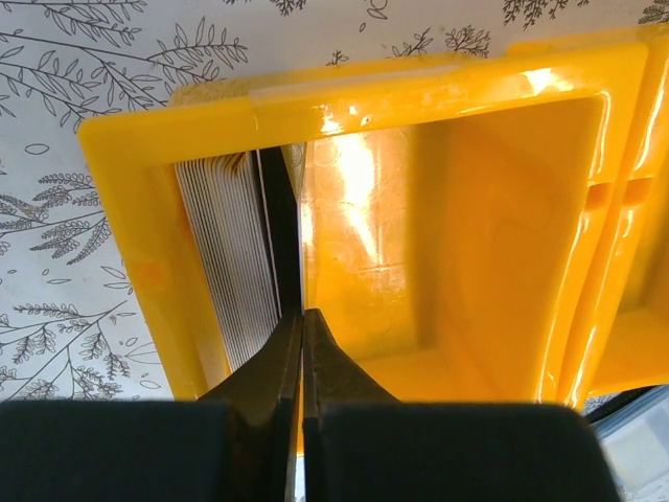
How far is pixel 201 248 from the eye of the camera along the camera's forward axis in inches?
5.05

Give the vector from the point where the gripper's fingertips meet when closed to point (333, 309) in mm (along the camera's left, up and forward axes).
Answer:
(-10, -7, 66)

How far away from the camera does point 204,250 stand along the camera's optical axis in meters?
0.128

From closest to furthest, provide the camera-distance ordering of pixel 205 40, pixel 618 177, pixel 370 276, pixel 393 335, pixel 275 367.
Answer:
pixel 275 367
pixel 618 177
pixel 205 40
pixel 370 276
pixel 393 335

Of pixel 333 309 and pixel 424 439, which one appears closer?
pixel 424 439

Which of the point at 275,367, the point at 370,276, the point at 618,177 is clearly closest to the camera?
the point at 275,367

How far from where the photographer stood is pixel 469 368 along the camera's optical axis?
0.198m

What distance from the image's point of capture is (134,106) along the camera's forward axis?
0.507 feet

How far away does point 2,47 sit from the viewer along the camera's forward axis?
0.137 metres

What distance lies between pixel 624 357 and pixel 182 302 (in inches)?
8.72

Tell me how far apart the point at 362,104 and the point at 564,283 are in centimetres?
7.8

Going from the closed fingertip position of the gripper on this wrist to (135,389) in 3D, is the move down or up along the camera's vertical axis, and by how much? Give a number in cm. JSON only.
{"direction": "down", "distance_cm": 4.9}

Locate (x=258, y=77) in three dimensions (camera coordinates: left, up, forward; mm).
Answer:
(27, 61, 157)

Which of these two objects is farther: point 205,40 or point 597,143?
point 205,40

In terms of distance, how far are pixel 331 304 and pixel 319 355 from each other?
0.114 m

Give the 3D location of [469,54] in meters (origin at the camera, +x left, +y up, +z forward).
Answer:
(-0.050, 0.073, 0.170)

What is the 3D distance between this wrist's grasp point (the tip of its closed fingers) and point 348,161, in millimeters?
65

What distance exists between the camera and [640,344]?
0.773 ft

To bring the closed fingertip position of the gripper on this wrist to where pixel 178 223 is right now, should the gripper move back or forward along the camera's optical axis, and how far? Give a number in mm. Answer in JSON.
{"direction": "back", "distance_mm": 31}

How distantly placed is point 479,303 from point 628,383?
10.4cm

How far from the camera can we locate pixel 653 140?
10.8 cm

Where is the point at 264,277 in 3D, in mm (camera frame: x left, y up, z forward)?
(22, -8, 139)

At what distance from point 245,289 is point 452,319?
0.107 meters

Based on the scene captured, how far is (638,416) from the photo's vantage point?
0.953 feet

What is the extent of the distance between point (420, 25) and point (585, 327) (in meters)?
0.114

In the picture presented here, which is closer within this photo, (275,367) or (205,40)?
(275,367)

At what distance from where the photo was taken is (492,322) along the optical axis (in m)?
0.170
